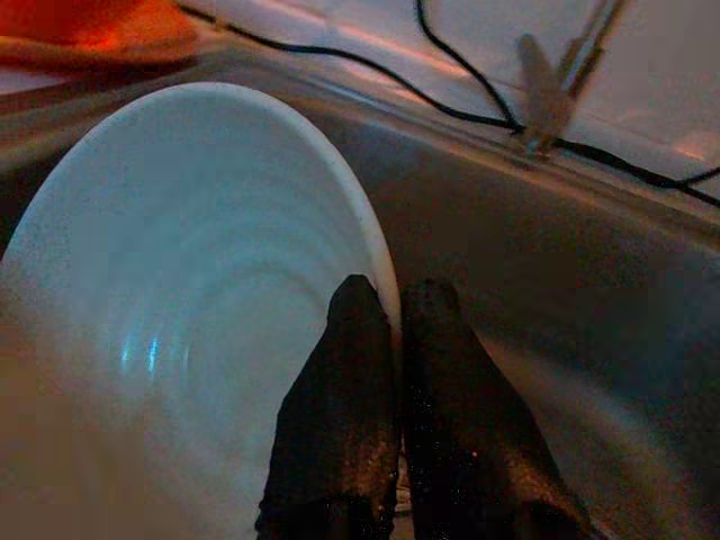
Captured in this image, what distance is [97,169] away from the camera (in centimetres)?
14.3

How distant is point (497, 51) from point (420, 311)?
1.181ft

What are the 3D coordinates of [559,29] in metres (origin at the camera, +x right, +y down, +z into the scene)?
(0.159, -0.183, 0.354)

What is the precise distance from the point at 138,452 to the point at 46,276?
0.07 metres

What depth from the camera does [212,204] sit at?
144mm

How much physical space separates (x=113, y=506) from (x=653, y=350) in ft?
1.22

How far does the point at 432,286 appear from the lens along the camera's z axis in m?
0.09

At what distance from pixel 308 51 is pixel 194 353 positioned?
0.34 metres

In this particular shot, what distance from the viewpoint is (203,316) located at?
155 mm

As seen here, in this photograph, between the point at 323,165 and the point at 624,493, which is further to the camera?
the point at 624,493

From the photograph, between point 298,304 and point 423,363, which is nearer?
point 423,363

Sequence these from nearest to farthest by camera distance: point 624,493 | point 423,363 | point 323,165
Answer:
1. point 423,363
2. point 323,165
3. point 624,493

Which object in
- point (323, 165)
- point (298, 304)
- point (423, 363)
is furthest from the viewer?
point (298, 304)

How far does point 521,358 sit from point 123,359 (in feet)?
1.07

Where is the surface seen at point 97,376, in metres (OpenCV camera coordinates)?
(-0.091, 0.040, 0.156)

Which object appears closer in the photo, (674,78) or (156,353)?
(156,353)

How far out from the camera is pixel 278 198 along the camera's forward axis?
12.9 centimetres

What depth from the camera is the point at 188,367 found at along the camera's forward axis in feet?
0.51

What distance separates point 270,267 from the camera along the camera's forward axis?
14.2 cm

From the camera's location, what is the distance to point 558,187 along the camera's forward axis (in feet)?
1.12

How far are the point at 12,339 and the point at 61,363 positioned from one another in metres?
0.02

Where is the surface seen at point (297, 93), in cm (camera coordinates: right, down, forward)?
(-4.6, -12.6, 33.9)

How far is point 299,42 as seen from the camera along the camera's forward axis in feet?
1.34
